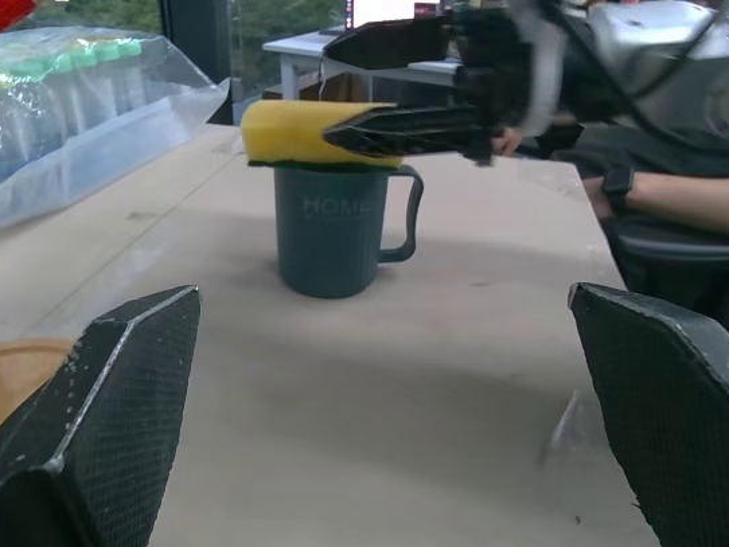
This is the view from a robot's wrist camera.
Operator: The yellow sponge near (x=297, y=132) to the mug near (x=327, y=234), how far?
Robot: 69 mm
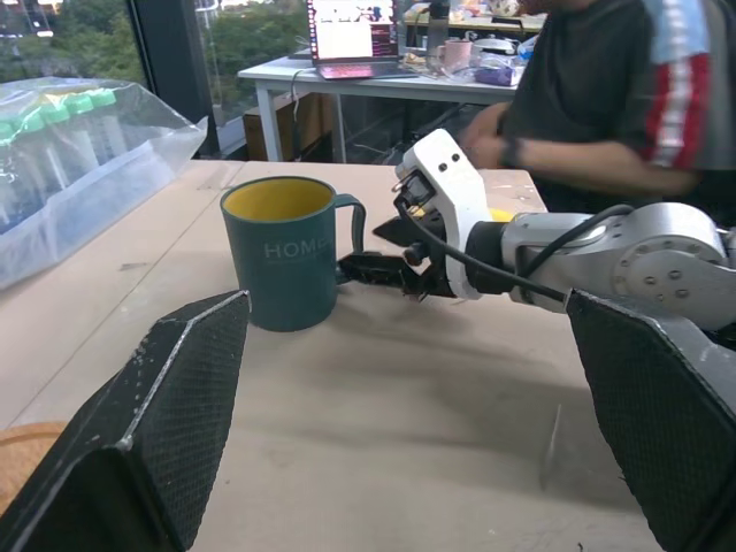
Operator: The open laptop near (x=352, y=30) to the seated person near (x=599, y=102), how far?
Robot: 842 mm
